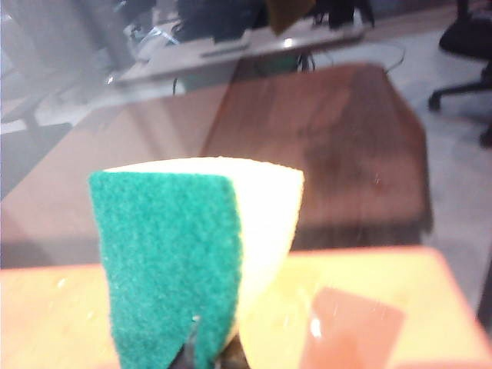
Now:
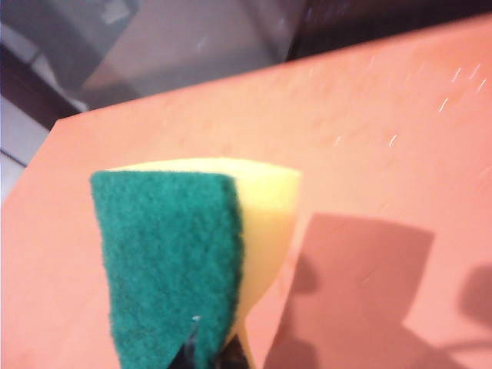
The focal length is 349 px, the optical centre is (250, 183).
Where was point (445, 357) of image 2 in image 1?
out of view
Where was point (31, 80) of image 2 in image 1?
out of view
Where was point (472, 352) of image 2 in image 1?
out of view
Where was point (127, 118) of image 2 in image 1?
[15, 285]
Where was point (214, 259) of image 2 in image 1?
moved
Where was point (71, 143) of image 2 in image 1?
out of view
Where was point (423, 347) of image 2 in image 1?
out of view
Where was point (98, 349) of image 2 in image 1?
out of view
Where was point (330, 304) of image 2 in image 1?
out of view
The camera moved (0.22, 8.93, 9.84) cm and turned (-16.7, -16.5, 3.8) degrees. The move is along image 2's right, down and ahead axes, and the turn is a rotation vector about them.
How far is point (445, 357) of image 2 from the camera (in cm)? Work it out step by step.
Same point in image 1: out of view, so can't triangulate
Estimated depth ≈ 16.0 cm
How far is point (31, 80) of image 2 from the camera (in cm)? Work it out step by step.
Same point in image 1: out of view, so can't triangulate
Estimated depth ≈ 60.3 cm
